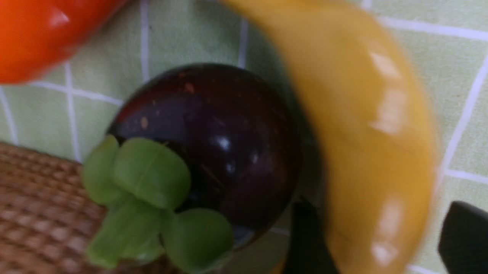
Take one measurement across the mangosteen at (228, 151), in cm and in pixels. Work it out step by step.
True size ≈ 5.5 cm
Opposite edges: (157, 77), (284, 209)
Size in pixels = sqrt((284 - 157)^2 + (209 - 77)^2) = 183 px
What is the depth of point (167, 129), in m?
0.090
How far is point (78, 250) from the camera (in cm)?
12.5
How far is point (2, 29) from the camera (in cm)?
10.9
